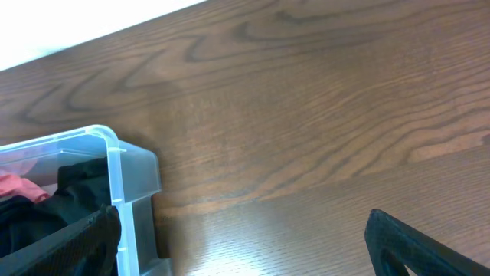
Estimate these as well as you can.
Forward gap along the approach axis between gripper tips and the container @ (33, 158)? About 8.3 inches
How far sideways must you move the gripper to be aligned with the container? Left: 11.0 inches
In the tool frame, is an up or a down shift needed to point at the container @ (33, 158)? Down
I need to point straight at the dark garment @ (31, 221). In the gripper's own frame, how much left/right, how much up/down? Left: 10.9 inches; down: 6.4 inches
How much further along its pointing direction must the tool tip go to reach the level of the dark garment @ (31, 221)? About 6.8 inches
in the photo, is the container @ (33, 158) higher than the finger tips Yes
